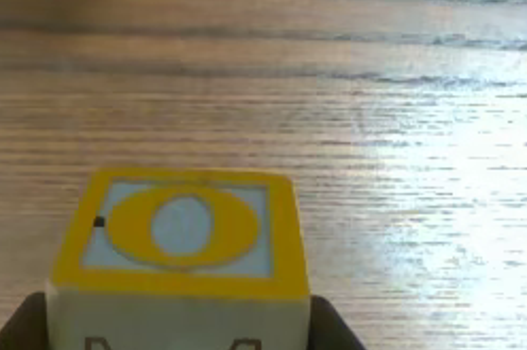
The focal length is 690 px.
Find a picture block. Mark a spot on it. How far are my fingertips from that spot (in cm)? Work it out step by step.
Where the fingertips would meet: at (173, 333), depth ≈ 9.5 cm
Picture block: at (177, 287), depth ≈ 7.8 cm
Forward = object depth - fingertip depth = 7.8 - 9.5 = -1.7 cm
Right of the fingertips ≈ 0.1 cm
Down from the fingertips ≈ -1.1 cm
Total distance = √(forward² + right² + down²) = √((-1.7)² + 0.1² + (-1.1)²) = 2.0 cm
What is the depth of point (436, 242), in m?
0.161
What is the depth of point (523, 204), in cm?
15.6
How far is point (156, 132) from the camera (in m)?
0.146
